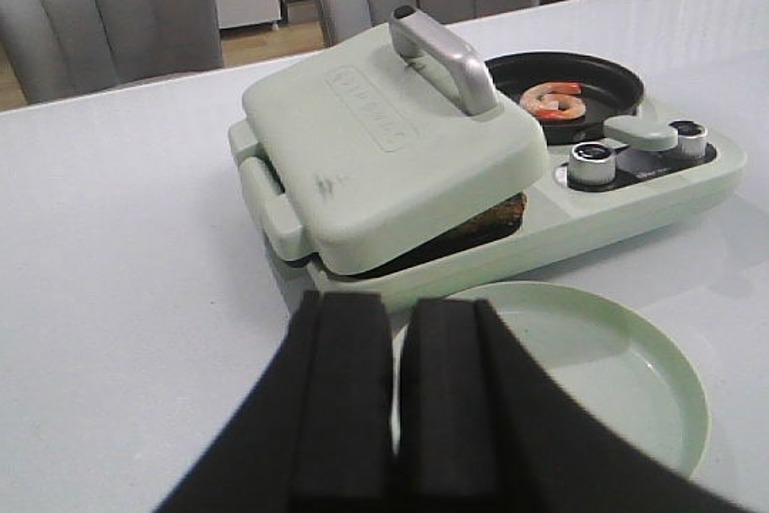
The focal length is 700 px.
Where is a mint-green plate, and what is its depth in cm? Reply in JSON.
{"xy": [601, 351], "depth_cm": 44.4}
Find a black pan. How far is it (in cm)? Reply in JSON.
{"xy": [611, 90], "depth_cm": 64.7}
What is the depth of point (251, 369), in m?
0.457
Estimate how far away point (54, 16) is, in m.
1.569
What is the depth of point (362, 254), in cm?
42.5
